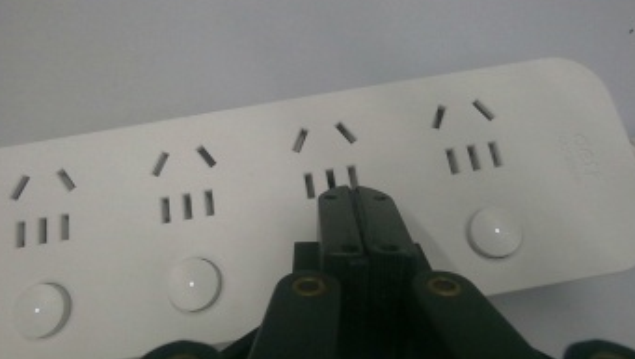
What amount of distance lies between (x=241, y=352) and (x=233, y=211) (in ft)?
0.18

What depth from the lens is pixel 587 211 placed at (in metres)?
0.11

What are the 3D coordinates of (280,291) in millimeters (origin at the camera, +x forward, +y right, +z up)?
(70, -7, -19)

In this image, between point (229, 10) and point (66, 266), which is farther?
point (229, 10)

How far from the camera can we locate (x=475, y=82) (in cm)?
12.4

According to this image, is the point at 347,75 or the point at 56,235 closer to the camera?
the point at 56,235

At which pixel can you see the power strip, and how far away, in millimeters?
(194, 186), 115 millimeters

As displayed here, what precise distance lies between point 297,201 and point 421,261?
4.2 cm

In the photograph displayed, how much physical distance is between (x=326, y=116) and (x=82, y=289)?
0.08m

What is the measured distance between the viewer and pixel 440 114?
12.2cm

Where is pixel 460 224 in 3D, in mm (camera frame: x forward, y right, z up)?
(112, 39, -12)

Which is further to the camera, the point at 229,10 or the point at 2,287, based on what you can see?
the point at 229,10

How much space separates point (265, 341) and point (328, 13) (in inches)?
5.63

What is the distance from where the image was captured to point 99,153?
11.9cm

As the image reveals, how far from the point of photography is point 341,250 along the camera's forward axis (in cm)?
7.5

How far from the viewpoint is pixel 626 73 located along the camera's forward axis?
0.16 metres

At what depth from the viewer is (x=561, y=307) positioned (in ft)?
0.45

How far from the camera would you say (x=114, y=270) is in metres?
0.11
